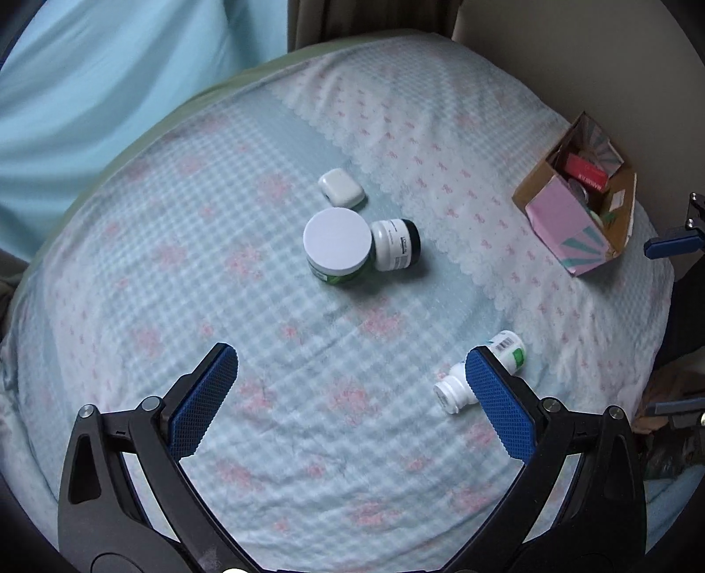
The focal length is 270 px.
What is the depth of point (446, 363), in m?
0.28
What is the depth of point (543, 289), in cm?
31.4
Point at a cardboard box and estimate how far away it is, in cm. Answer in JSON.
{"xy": [584, 243], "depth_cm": 27.5}
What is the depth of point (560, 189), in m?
0.27
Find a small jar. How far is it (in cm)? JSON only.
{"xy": [397, 241], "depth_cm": 27.5}
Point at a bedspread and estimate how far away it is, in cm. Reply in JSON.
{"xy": [331, 460], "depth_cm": 23.8}
